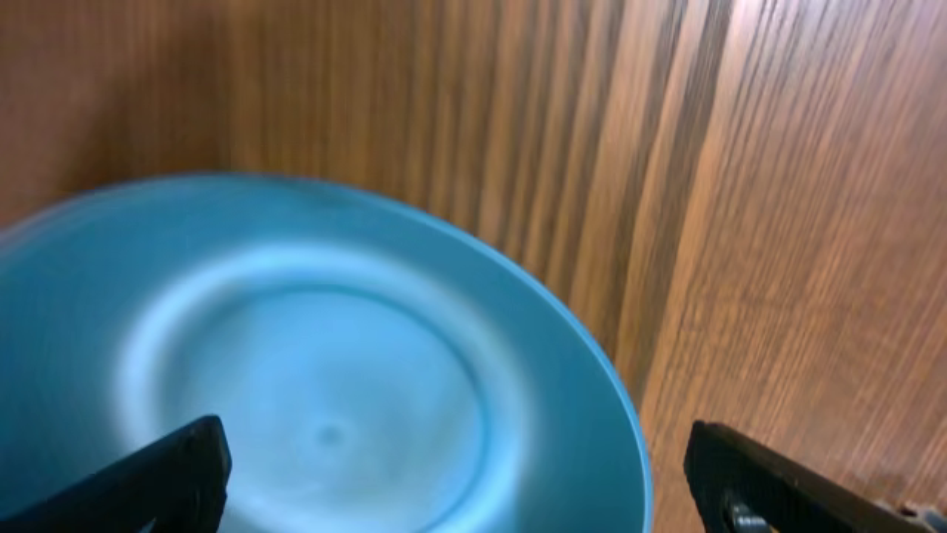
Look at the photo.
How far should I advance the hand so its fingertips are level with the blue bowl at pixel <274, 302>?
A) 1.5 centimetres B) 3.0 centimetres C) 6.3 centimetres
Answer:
C)
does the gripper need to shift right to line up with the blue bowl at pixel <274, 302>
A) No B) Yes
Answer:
A)
